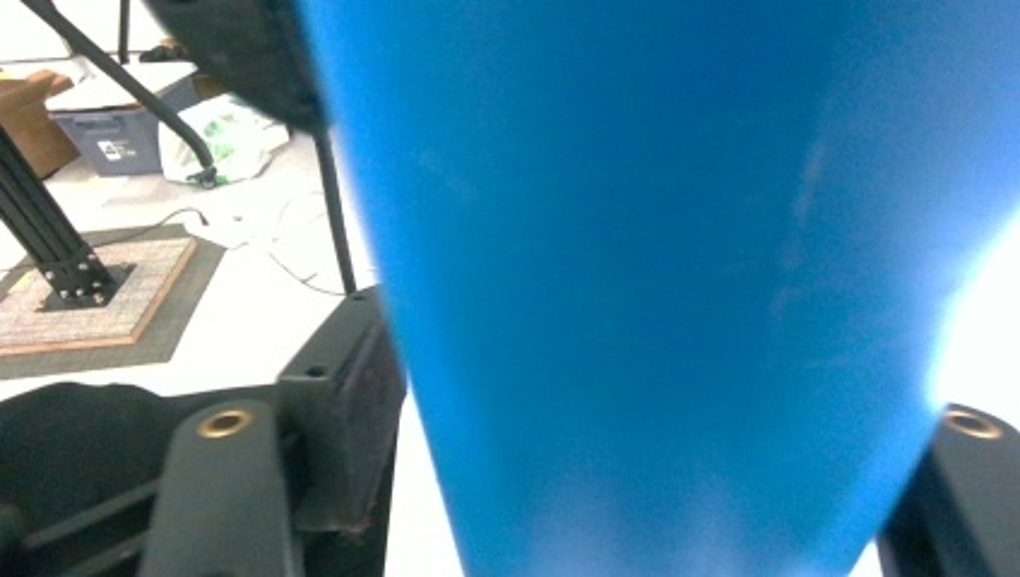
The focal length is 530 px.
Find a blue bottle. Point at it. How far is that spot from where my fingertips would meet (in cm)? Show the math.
Where the fingertips would meet: at (550, 319), depth ≈ 11.2 cm
Blue bottle: at (662, 277), depth ≈ 4.0 cm
Forward = object depth - fingertip depth = 4.0 - 11.2 = -7.2 cm
Right of the fingertips ≈ 0.3 cm
Down from the fingertips ≈ -0.7 cm
Distance = √(forward² + right² + down²) = √((-7.2)² + 0.3² + (-0.7)²) = 7.2 cm
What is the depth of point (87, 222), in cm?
226.0
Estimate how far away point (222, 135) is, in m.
2.657
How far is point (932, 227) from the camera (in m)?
0.040
